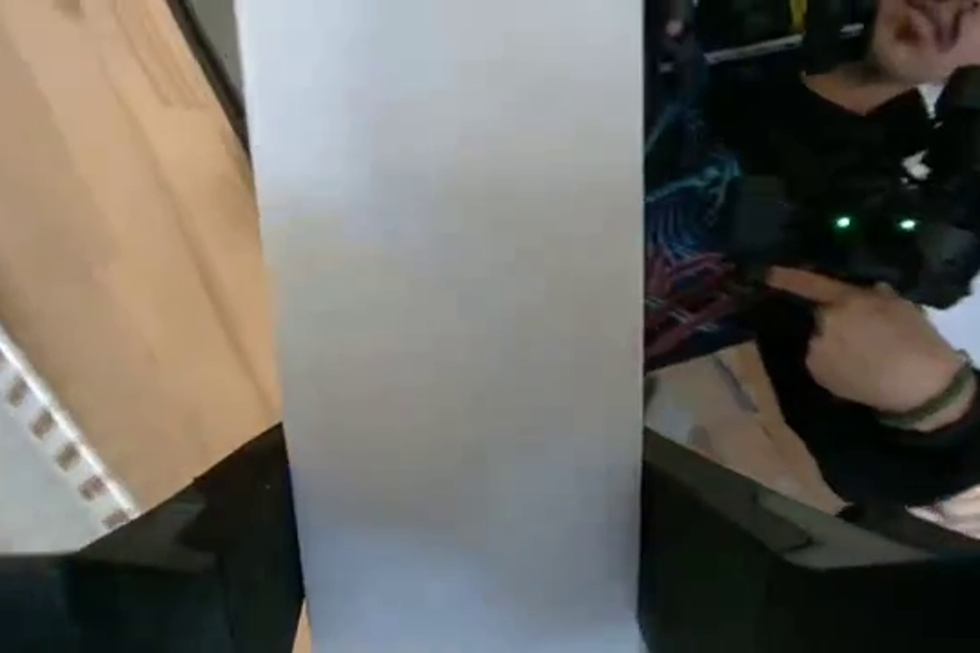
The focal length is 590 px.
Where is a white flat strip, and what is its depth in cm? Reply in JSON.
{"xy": [454, 454], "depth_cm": 7.9}
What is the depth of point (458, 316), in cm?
7.6
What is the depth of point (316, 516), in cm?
8.1
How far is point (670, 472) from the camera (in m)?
0.078
